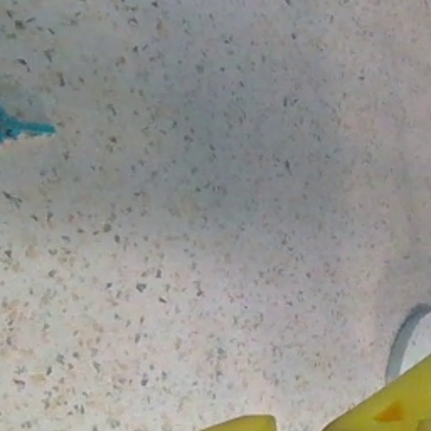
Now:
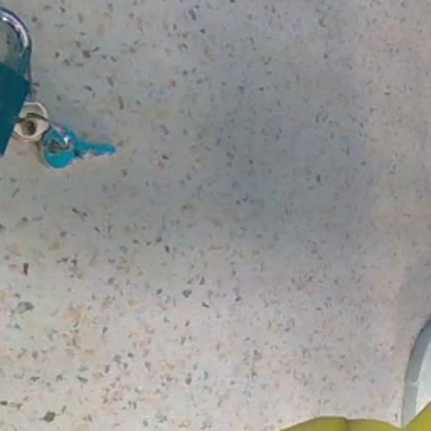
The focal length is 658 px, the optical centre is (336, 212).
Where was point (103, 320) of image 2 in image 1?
[43, 317]
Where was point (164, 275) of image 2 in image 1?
[114, 267]
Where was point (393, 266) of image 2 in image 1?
[370, 259]
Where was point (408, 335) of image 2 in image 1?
[388, 331]
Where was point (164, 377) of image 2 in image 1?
[115, 379]
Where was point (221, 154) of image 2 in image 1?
[178, 137]
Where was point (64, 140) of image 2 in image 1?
out of view
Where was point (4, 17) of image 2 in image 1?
out of view
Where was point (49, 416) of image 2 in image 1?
out of view
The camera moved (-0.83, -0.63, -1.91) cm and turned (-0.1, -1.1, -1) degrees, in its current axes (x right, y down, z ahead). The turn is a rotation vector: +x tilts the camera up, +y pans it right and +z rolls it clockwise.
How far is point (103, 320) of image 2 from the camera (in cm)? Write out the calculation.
Same point in image 1: (43, 317)
Lens distortion: small
Without the rotation = (43, 317) rotated by (0.1, 1.1, 1) degrees = (56, 310)
Parallax in x = 56 - 103 = -47 px
Pixels from centre = 56 - 336 = -280 px
Depth = (focal length * move right - pixels from centre * move ahead) / parallax = (658 * (-0.83) - (-280) * (-1.91)) / (-47) = (-546.14 - 534.8) / (-47) = -1080.94 / (-47) = 23.0 cm
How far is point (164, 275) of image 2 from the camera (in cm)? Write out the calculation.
Same point in image 1: (114, 267)
Lens distortion: small
Without the rotation = (114, 267) rotated by (0.1, 1.1, 1) degrees = (127, 262)
Parallax in x = 127 - 164 = -37 px
Pixels from centre = 127 - 336 = -209 px
Depth = (focal length * move right - pixels from centre * move ahead) / parallax = (658 * (-0.83) - (-209) * (-1.91)) / (-37) = (-546.14 - 399.19) / (-37) = -945.33 / (-37) = 25.5 cm
